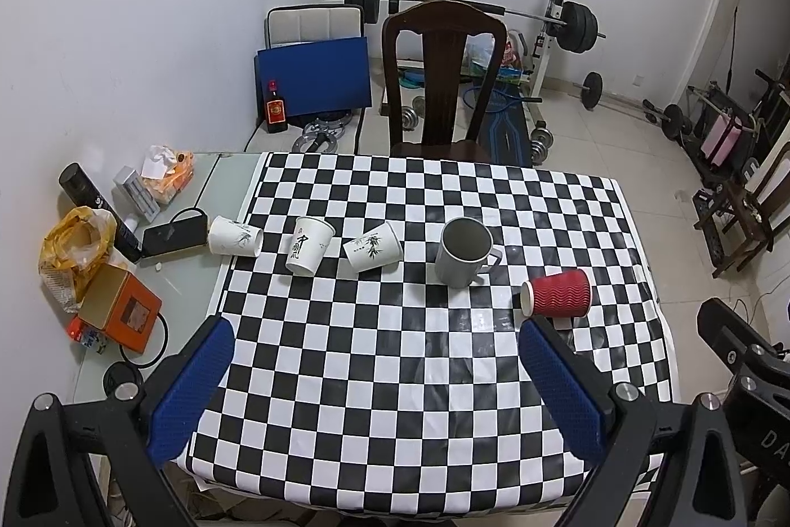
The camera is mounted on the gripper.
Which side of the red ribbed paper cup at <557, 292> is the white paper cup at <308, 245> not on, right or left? right
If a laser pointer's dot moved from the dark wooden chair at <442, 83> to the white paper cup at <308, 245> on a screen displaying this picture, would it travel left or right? left
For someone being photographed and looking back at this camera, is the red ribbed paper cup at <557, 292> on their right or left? left
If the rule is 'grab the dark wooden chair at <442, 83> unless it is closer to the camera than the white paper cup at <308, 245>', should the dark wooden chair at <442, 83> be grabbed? yes
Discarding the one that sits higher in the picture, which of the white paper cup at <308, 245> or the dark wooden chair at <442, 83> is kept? the white paper cup
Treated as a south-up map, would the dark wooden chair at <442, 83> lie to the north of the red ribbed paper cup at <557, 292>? no
